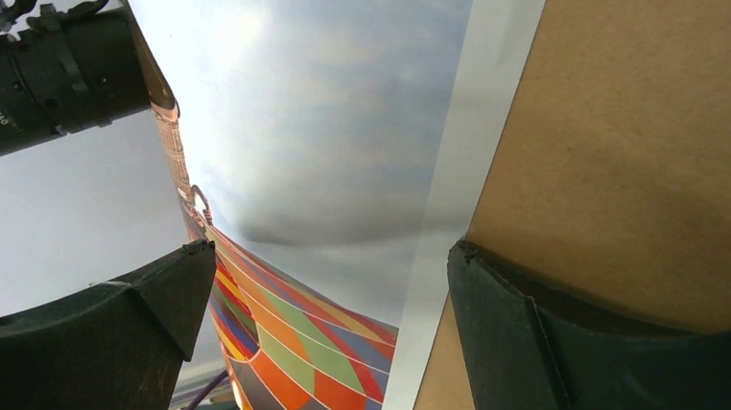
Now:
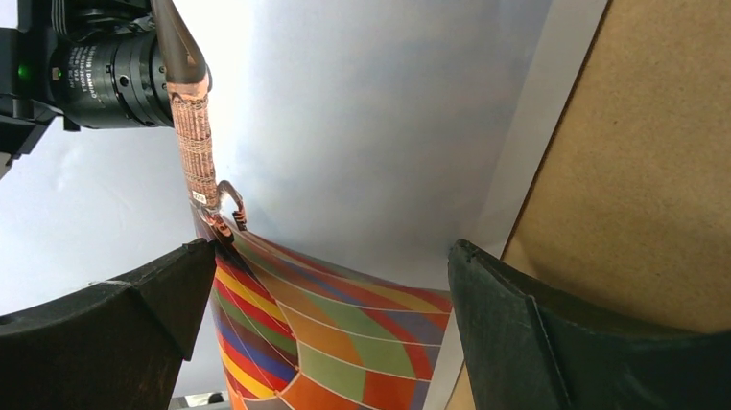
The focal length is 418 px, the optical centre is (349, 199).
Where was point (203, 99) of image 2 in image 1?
moved
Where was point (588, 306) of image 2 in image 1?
on the gripper
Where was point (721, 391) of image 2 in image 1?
on the gripper
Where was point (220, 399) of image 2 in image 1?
hidden
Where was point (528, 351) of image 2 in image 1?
on the gripper
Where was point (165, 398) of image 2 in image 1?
on the gripper
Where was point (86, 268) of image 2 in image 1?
out of view
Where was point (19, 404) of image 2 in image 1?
on the gripper
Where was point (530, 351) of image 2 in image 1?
on the gripper
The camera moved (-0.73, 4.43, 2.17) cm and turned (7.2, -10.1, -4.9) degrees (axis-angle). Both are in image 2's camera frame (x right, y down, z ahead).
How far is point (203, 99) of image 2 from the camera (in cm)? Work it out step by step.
In image 1: it moved, so can't triangulate
Depth ≈ 12.9 cm
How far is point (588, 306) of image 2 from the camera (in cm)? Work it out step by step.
In image 1: it moves with the camera, so can't triangulate
Depth ≈ 8.6 cm
